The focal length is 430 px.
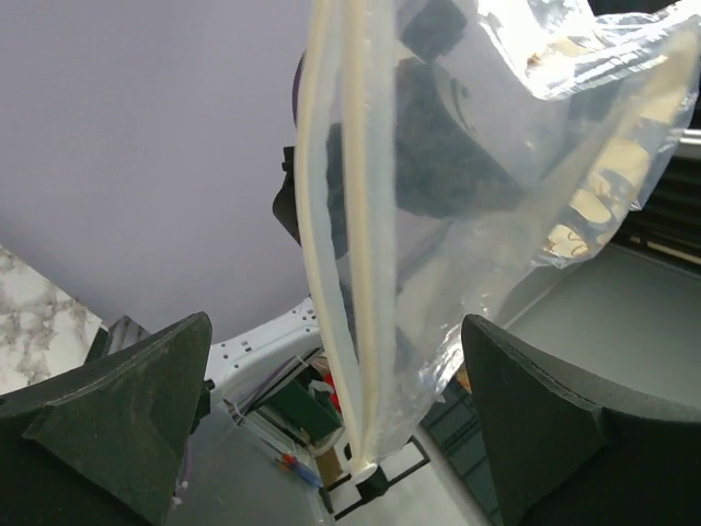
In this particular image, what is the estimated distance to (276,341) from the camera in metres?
0.56

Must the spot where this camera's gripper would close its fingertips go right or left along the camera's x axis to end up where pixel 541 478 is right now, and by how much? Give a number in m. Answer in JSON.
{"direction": "right", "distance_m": 0.045}

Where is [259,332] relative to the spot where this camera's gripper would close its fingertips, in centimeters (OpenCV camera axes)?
(-11.9, 6.6, 41.7)

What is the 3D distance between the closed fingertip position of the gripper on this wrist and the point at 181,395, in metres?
0.05

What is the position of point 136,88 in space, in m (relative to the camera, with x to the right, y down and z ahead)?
(-0.337, -0.279, 0.659)

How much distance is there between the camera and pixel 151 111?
67.8 centimetres

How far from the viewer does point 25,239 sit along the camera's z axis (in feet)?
2.22

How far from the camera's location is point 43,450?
0.225ft

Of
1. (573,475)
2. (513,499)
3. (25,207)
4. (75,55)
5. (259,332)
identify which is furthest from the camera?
(25,207)

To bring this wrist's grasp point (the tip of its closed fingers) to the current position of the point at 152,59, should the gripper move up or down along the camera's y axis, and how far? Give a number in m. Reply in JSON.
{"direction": "up", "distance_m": 0.339}

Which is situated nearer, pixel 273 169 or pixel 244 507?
pixel 244 507

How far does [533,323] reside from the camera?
331.3 centimetres

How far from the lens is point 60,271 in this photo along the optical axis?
2.331ft

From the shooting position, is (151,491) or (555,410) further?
(151,491)

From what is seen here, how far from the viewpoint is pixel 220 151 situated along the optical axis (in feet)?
2.42

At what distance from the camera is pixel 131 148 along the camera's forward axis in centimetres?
68.6

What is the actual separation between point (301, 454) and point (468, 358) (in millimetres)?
1024

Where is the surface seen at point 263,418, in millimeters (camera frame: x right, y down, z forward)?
(-214, 354, 1012)

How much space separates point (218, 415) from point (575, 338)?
2.87 metres

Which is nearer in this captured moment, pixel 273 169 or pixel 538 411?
pixel 538 411

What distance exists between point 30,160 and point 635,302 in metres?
3.35

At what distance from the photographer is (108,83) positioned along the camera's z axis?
0.65 m

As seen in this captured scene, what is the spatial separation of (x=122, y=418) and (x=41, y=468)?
0.02 m

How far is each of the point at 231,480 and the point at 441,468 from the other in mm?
2395

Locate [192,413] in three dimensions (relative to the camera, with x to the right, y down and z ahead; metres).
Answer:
(-0.050, 0.045, 0.131)

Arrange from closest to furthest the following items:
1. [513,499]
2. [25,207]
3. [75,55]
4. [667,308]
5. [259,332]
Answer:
[513,499] < [259,332] < [75,55] < [25,207] < [667,308]

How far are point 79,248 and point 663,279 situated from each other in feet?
11.09
